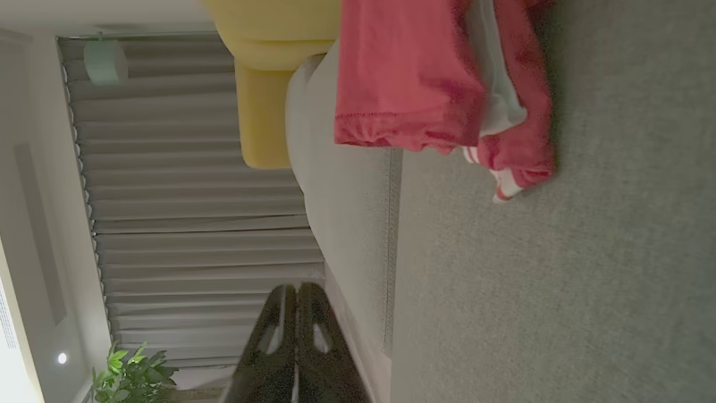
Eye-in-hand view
Operator: Taking 700cm as the threshold, is the spot at (270,213) beyond it from the camera?
Robot: No.
Operator: Taking 230cm as the threshold, is the spot at (187,157) beyond it from the camera?
Robot: Yes.
Operator: Taking 40cm as the threshold, is the spot at (496,87) beyond it from the camera?
Robot: No.
Operator: Taking 600cm as the threshold, is the spot at (89,123) beyond it from the camera?
Robot: No.
Operator: Taking 20cm as the threshold, is the spot at (416,246) beyond it from the camera?
Robot: Yes.
Operator: Taking 6cm as the threshold, is the spot at (673,311) beyond it from the camera?
Robot: Yes.
Operator: Check whether the distance from the camera to the spot at (642,280) exceeds 8.2cm.
Robot: Yes.
Operator: Please estimate how far the spot at (187,157) lies from the spot at (270,213). (in cm)
Robot: 82.2
